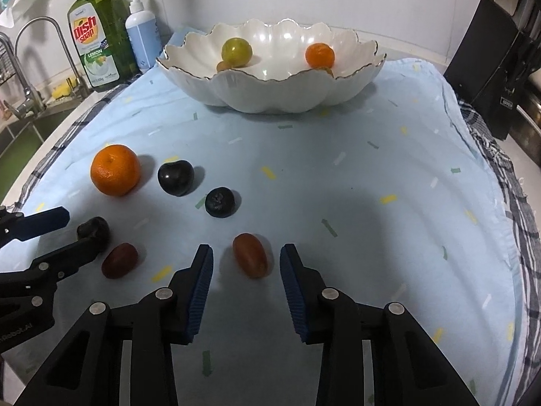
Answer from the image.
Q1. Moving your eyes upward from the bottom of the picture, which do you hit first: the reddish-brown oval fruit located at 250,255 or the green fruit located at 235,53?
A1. the reddish-brown oval fruit

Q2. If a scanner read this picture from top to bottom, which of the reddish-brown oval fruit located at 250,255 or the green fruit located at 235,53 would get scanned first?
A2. the green fruit

